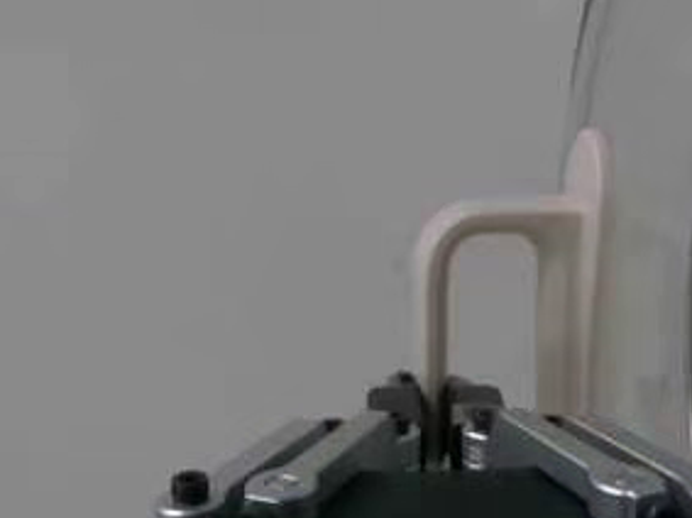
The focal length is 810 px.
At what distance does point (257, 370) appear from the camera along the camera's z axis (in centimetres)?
50.4

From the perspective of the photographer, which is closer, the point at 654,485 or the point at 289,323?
the point at 654,485

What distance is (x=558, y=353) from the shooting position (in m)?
0.247

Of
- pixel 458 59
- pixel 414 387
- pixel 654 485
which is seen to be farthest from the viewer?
pixel 458 59

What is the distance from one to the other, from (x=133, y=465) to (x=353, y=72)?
278 millimetres

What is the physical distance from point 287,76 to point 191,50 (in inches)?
2.32

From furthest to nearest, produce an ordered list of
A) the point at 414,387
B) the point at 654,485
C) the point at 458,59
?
the point at 458,59 > the point at 414,387 > the point at 654,485

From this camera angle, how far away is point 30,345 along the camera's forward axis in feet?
1.667

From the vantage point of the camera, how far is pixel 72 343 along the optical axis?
50.6 cm

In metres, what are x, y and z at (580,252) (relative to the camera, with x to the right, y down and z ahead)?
(0.071, -0.002, 0.240)

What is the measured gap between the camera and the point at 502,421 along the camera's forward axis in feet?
0.704

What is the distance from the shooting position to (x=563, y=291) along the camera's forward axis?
24.3 cm

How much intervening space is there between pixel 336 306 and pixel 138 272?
122mm

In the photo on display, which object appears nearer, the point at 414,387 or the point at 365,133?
the point at 414,387

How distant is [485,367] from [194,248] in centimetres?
19.3

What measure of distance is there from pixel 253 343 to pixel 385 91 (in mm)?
173

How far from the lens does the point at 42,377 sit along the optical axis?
1.674 feet

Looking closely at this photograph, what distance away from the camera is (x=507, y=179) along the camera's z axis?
0.482 meters

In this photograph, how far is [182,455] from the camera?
51.4cm

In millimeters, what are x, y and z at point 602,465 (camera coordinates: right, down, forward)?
(56, 45, 176)

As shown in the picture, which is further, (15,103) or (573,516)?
(15,103)

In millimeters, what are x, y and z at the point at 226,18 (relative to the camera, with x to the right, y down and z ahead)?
(-71, -143, 475)

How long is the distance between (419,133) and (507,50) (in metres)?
0.072
